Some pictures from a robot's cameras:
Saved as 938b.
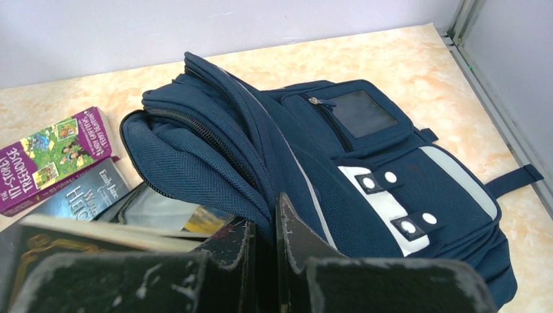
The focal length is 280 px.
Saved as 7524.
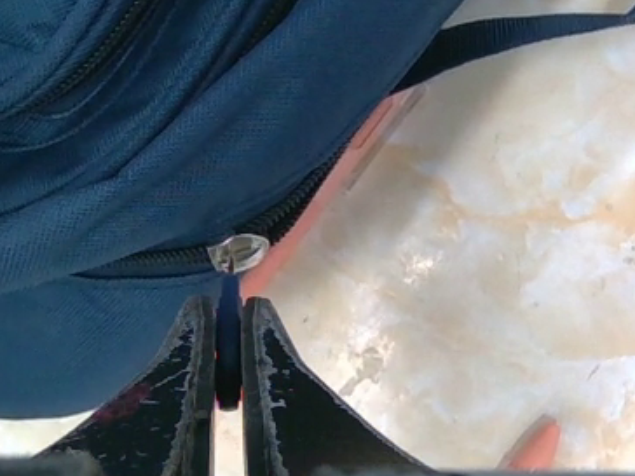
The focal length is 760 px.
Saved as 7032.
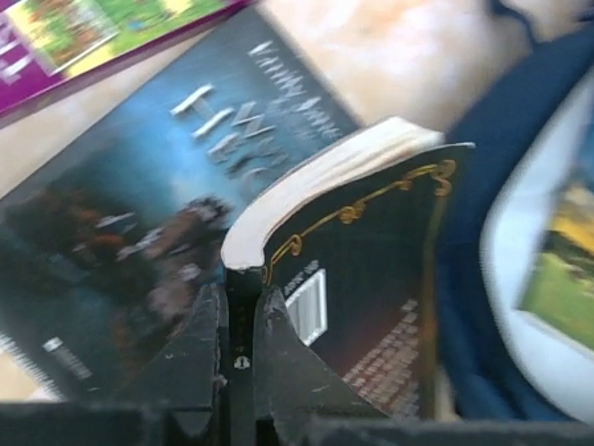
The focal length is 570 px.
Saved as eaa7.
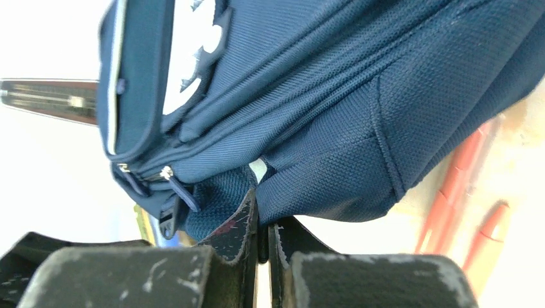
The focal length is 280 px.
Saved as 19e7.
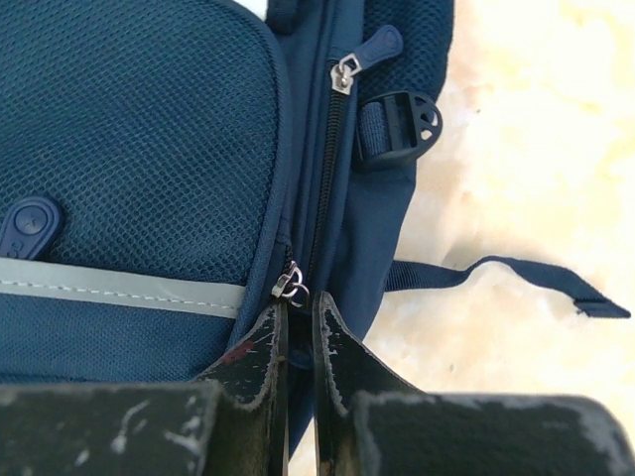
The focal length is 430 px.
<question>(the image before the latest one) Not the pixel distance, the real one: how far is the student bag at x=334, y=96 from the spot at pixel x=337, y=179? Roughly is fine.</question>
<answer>3cm</answer>
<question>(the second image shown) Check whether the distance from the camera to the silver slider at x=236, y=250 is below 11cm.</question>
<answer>nope</answer>
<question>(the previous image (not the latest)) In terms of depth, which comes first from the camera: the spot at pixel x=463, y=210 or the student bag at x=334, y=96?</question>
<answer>the student bag at x=334, y=96</answer>
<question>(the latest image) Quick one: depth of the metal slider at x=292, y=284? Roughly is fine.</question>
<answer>13cm</answer>
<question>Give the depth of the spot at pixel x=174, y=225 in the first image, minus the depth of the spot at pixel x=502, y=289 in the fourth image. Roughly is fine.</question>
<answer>25cm</answer>
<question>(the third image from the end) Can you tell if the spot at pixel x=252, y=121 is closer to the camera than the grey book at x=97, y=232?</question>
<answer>nope</answer>
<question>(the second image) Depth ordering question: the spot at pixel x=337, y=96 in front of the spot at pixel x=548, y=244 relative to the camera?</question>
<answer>yep</answer>
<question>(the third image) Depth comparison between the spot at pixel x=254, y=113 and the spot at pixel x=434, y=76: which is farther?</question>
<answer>the spot at pixel x=434, y=76</answer>
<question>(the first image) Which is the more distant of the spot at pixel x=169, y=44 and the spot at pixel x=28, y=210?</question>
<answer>the spot at pixel x=169, y=44</answer>
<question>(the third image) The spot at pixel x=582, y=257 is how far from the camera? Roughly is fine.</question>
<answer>35cm</answer>
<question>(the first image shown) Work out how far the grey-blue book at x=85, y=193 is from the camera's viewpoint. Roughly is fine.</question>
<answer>44cm</answer>
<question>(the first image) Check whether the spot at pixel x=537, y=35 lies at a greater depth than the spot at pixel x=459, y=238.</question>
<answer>yep</answer>
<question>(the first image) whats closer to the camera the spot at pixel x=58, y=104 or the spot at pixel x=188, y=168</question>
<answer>the spot at pixel x=188, y=168</answer>
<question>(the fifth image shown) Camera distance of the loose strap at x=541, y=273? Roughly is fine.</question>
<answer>23cm</answer>
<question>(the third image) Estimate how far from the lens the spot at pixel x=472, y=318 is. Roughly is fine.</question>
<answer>27cm</answer>
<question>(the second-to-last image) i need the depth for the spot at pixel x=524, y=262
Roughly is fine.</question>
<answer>13cm</answer>
